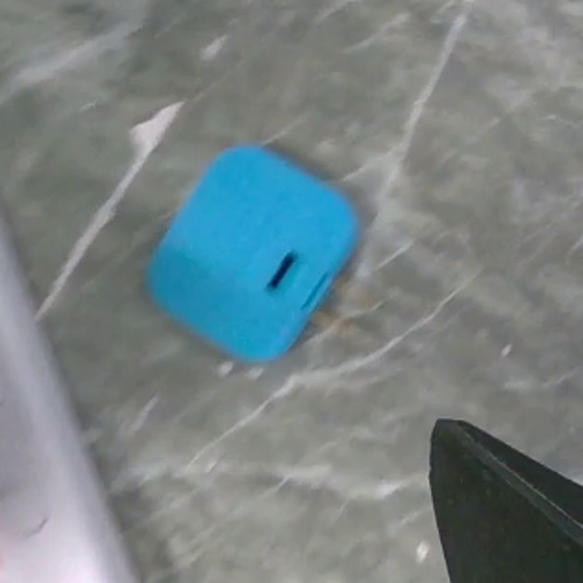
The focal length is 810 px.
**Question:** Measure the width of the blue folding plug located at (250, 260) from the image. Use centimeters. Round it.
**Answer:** 6 cm.

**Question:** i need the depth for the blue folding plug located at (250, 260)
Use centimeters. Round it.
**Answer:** 27 cm.

